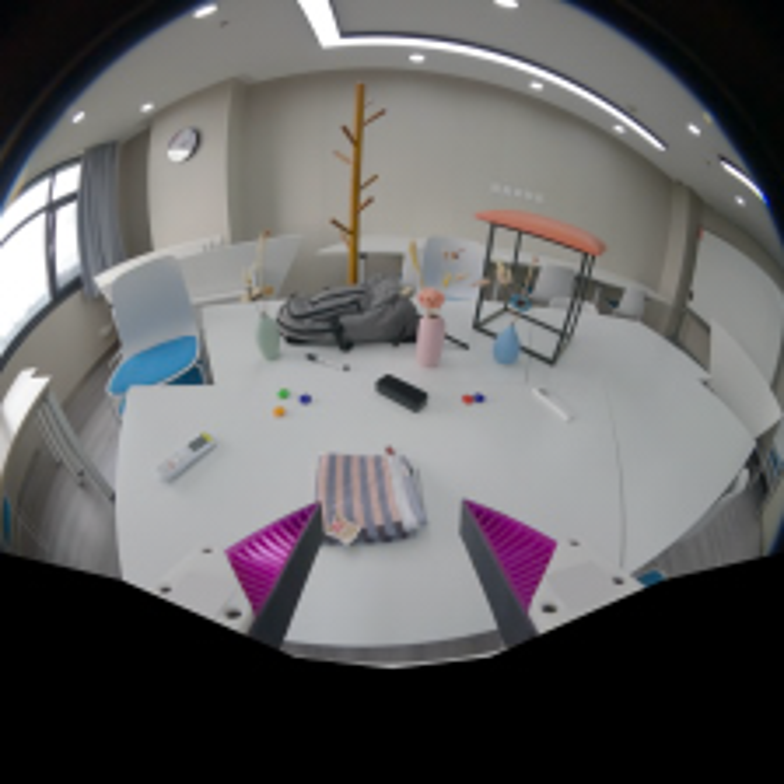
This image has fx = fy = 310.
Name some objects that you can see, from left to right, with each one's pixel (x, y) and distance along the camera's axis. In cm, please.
blue white chair: [159, 330], 106.7 cm
white remote control: [204, 442], 58.4 cm
green vase: [267, 334], 83.2 cm
gray backpack: [376, 309], 93.4 cm
striped cloth pouch: [379, 495], 51.6 cm
pink vase: [432, 330], 82.4 cm
blue vase: [505, 348], 89.9 cm
blue white chair: [551, 281], 226.9 cm
blue white chair: [631, 302], 251.3 cm

